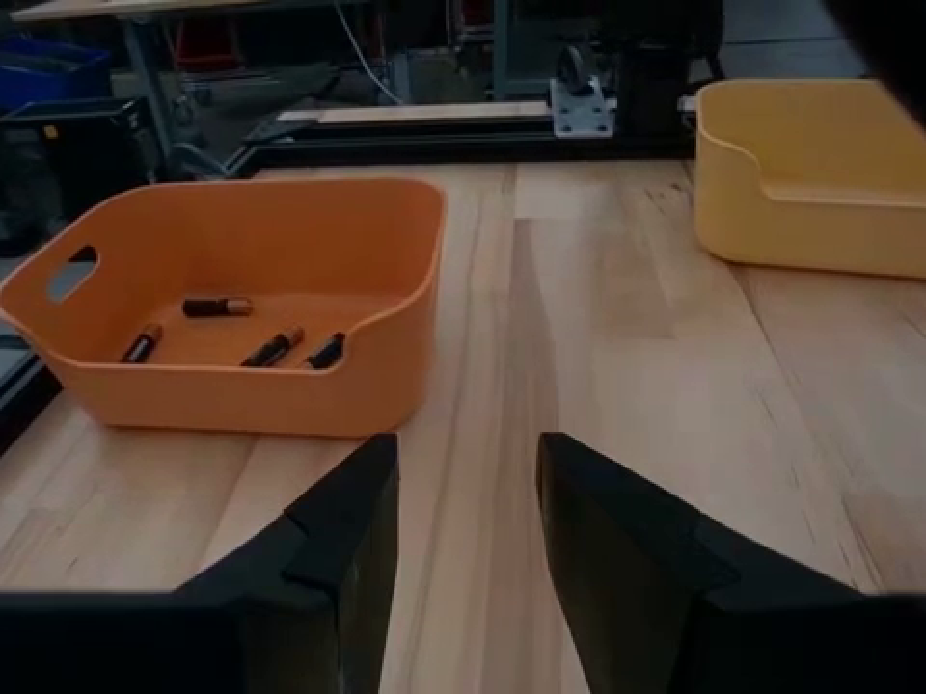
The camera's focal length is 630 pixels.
Keeping the small dark battery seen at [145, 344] where it is, which way must the orange bin seen at [317, 247] be moved to reach it, right or left?
a: right
b: left
b: left
Does a forward translation of 120 mm carry the gripper's fingertips past the point level with the small dark battery?
a: No
b: Yes
a: No
